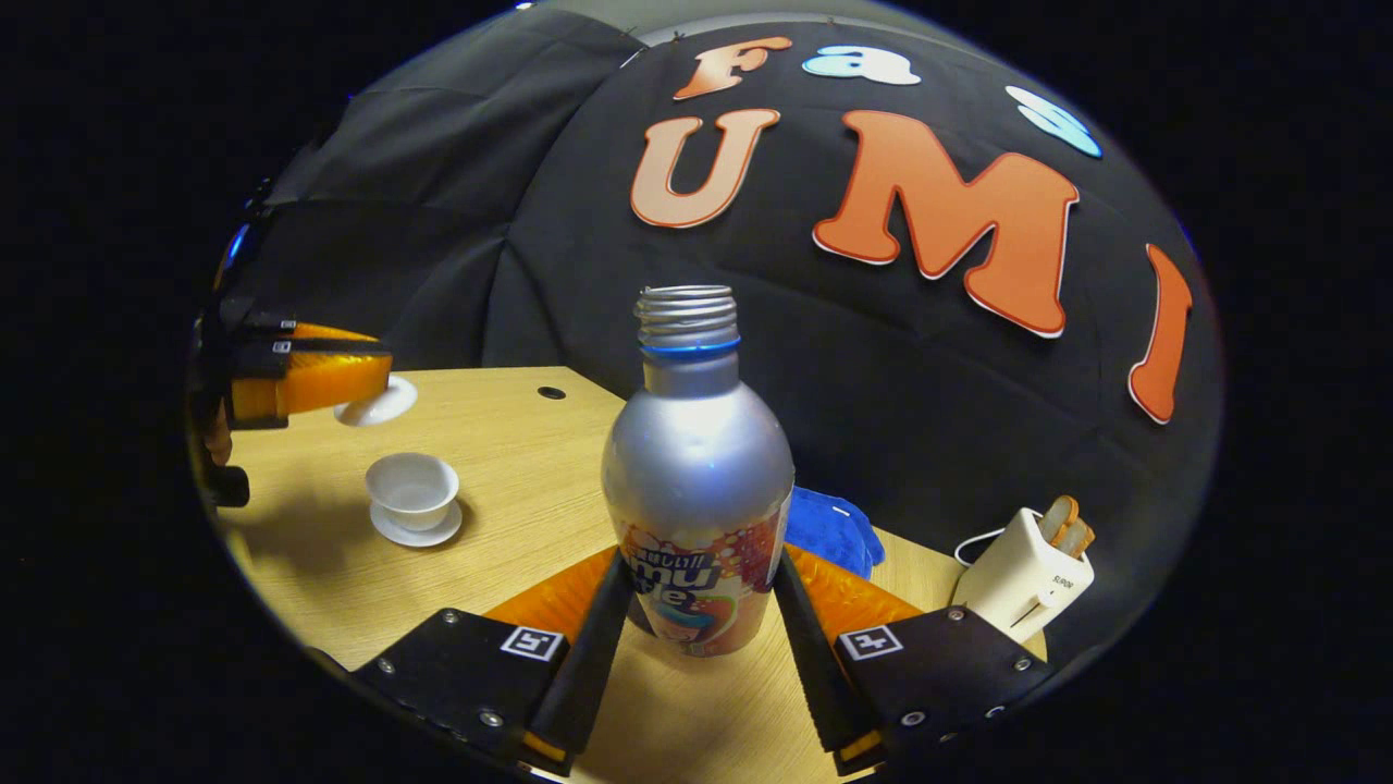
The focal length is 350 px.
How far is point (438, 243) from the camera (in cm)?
54.4
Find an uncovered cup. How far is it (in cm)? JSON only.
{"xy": [411, 488], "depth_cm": 20.4}
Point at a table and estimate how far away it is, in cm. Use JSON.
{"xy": [522, 479], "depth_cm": 31.7}
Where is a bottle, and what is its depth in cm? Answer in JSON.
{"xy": [697, 479], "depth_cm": 8.1}
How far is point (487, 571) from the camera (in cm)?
19.2
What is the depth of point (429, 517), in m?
0.185
